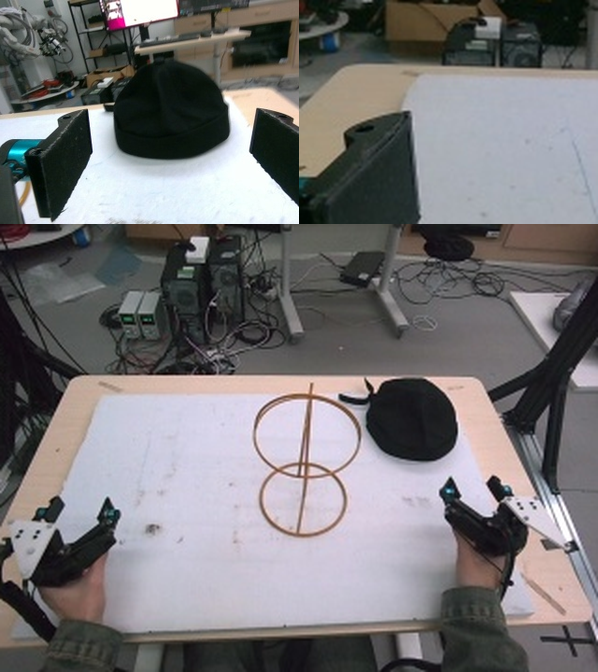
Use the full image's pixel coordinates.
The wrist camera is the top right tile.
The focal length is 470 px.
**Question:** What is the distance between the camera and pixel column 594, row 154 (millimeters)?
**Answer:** 316 mm

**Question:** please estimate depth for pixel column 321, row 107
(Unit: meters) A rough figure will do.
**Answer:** 0.46 m

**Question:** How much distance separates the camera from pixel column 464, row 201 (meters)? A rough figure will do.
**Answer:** 0.28 m

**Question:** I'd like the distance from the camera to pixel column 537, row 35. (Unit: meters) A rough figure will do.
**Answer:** 1.78 m

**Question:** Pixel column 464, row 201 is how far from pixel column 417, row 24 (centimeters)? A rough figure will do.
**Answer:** 240 cm

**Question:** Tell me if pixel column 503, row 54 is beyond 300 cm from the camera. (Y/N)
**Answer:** N

